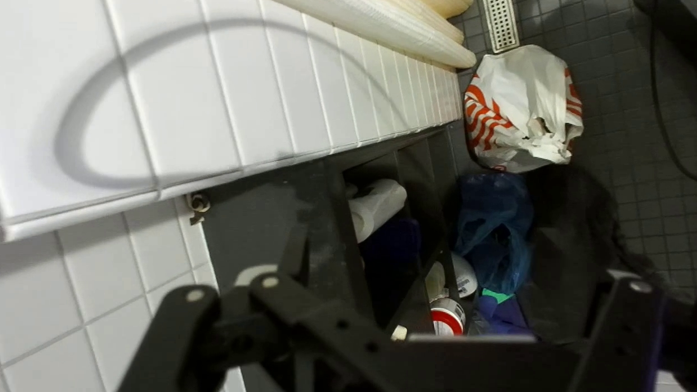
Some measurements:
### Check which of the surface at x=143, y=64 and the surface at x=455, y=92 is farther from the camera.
the surface at x=455, y=92

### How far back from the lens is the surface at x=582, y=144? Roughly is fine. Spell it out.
one thousand one hundred ninety-four millimetres

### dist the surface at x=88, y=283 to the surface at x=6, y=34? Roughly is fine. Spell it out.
three hundred thirty-four millimetres

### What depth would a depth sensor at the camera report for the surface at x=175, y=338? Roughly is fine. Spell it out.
ninety millimetres

